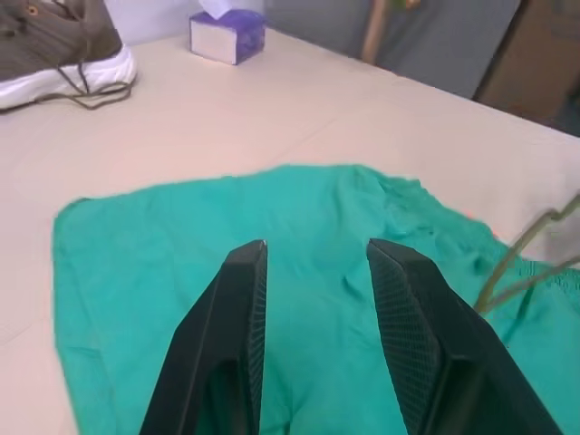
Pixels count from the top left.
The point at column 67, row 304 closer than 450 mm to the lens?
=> Yep
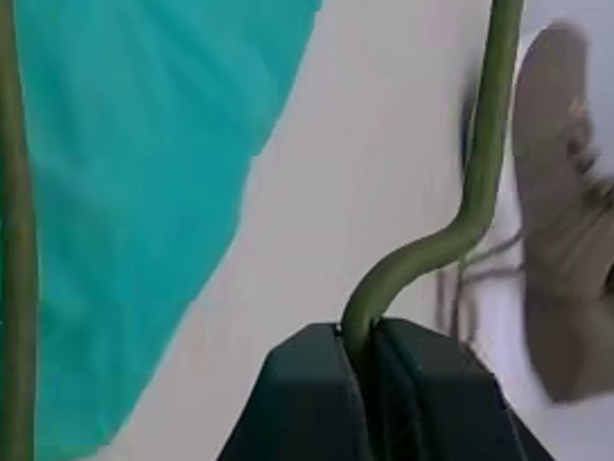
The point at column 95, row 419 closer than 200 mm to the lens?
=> Nope
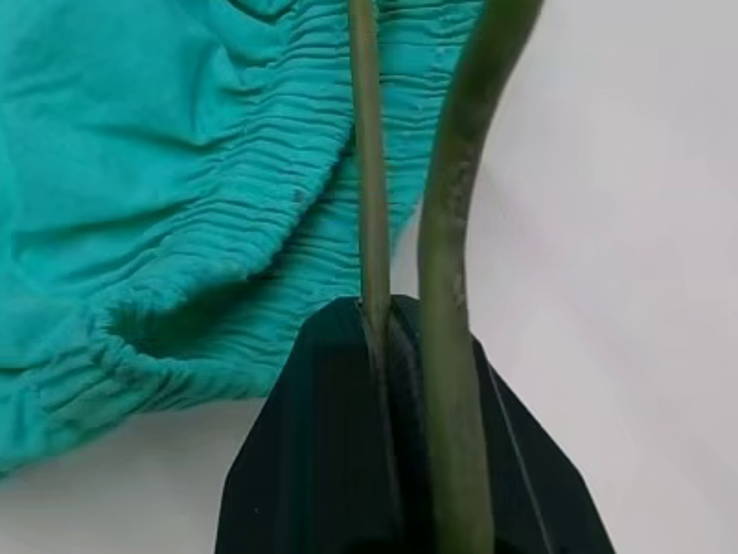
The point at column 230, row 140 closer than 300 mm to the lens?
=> Yep
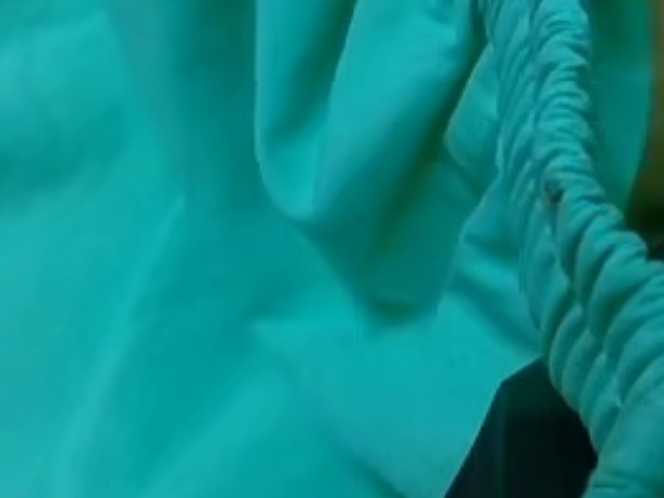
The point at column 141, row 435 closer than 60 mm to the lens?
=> Nope
